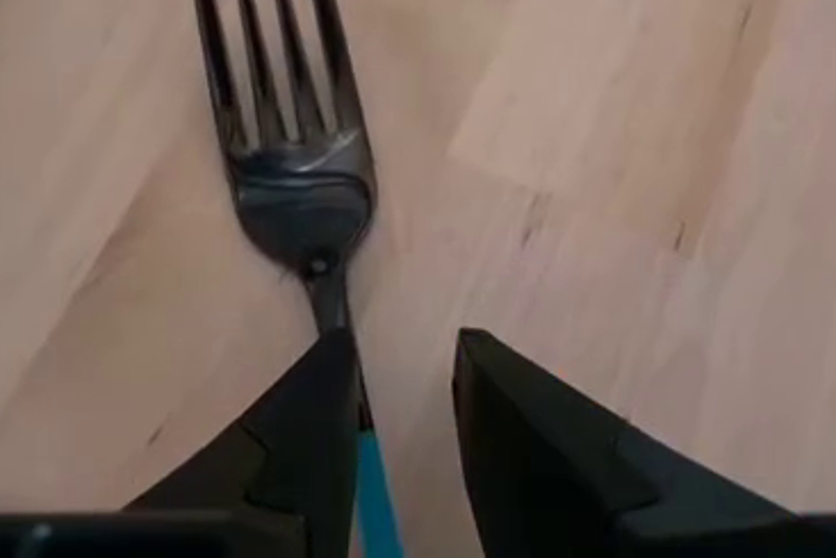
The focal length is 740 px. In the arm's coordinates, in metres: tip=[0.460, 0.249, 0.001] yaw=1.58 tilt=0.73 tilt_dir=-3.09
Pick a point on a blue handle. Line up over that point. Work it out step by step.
Blue handle: pixel (370, 481)
Going straight down, the gripper lands at: (413, 359)
Error right in the picture ≈ -0.006 m
Error up in the picture ≈ -0.018 m
Picture right, in the arm's axes = (cos(yaw), sin(yaw)) = (cos(1.58), sin(1.58)) = (-0.009, 1.000)
Picture up, in the arm's axes = (-sin(yaw), cos(yaw)) = (-1.000, -0.009)
Move = error right × picture right + error up × picture up = -0.006 × (-0.009, 1.000) + (-0.018) × (-1.000, -0.009) = (0.018, -0.006) m
Goal = tip + move = (0.460, 0.249) + (0.018, -0.006) = (0.478, 0.243) m
Length of the move = √(0.018² + (-0.006)²) = 0.019 m
Lined up before moving (within 0.02 m)? 0.019 < 0.02, so yes
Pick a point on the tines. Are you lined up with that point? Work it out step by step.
Tines: pixel (299, 80)
Going straight down, the gripper lands at: (413, 359)
Error right in the picture ≈ -0.017 m
Error up in the picture ≈ 0.044 m
Picture right, in the arm's axes = (cos(yaw), sin(yaw)) = (cos(1.58), sin(1.58)) = (-0.009, 1.000)
Picture up, in the arm's axes = (-sin(yaw), cos(yaw)) = (-1.000, -0.009)
Move = error right × picture right + error up × picture up = -0.017 × (-0.009, 1.000) + 0.044 × (-1.000, -0.009) = (-0.044, -0.017) m
Goal = tip + move = (0.460, 0.249) + (-0.044, -0.017) = (0.416, 0.232) m
Length of the move = √((-0.044)² + (-0.017)²) = 0.047 m
Lined up (within 0.02 m)? 0.047 ≥ 0.02, so no
